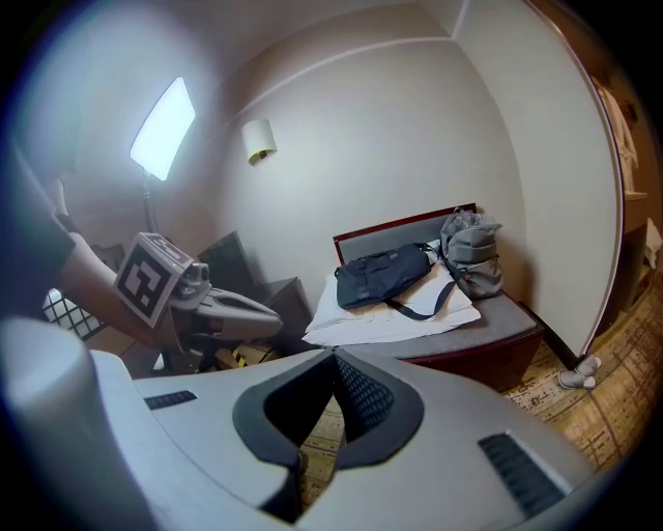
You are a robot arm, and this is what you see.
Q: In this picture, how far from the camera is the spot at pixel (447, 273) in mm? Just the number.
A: 603
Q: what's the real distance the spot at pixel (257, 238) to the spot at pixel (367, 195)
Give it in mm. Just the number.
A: 910
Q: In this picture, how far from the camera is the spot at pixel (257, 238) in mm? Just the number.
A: 1212
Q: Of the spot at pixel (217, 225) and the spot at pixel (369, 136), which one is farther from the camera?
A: spot at pixel (217, 225)
